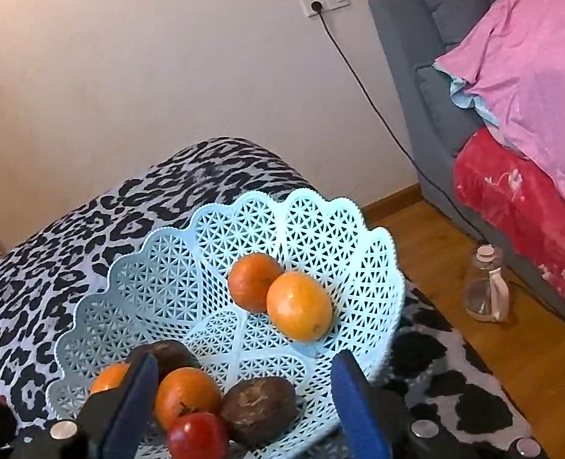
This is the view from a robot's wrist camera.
**Question:** Of the spot at pixel x=80, y=188 and the spot at pixel x=176, y=217, which one is farther from the camera?
**Answer:** spot at pixel x=80, y=188

**Question:** Which would the camera see as farther away: the spot at pixel x=98, y=229 or the spot at pixel x=396, y=169?
**Answer:** spot at pixel x=396, y=169

**Question:** between the spot at pixel x=44, y=202 and the spot at pixel x=334, y=227 which is further from camera
**Answer:** spot at pixel x=44, y=202

**Question:** Give me the range from the camera to the spot at pixel x=404, y=68. I need it in centimetres.
**Answer:** 122

**Question:** Estimate how far the spot at pixel x=80, y=188 lies from the spot at pixel x=98, y=229 in the physical scene. I need it in centimetres.
**Answer:** 89

**Question:** What's the straight distance from the spot at pixel x=176, y=217 over to the spot at pixel x=44, y=202 in centimetres?
**Answer:** 112

